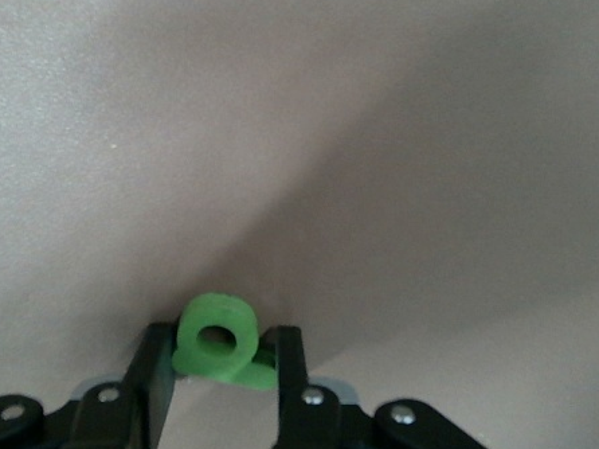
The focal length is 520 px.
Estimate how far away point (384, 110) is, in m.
0.147
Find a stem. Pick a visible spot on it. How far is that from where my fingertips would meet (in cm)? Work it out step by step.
Where the fingertips would meet: at (227, 356), depth: about 16.4 cm
Stem: at (198, 327), depth: about 14.9 cm
Ahead = object depth - fingertip depth = 14.9 - 16.4 = -1.5 cm
Right of the fingertips: about -0.7 cm
Down from the fingertips: about -1.4 cm
Distance = sqrt(ahead^2 + right^2 + down^2) = sqrt((-1.5)^2 + (-0.7)^2 + (-1.4)^2) = 2.2 cm
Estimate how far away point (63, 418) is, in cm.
11.6
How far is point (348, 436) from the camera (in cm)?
11.0
